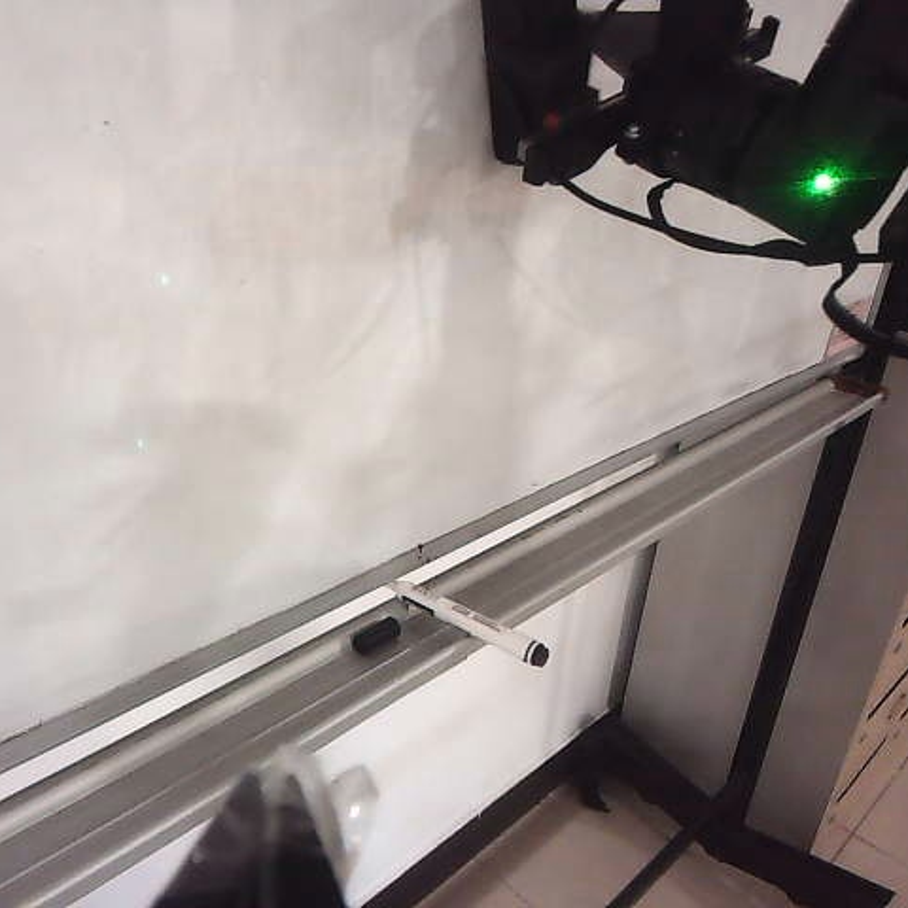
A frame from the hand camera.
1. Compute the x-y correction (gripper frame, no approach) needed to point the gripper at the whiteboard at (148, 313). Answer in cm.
You'd move 8.6 cm left and 5.5 cm down.
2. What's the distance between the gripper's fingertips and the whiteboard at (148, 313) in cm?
33.0 cm, roughly.
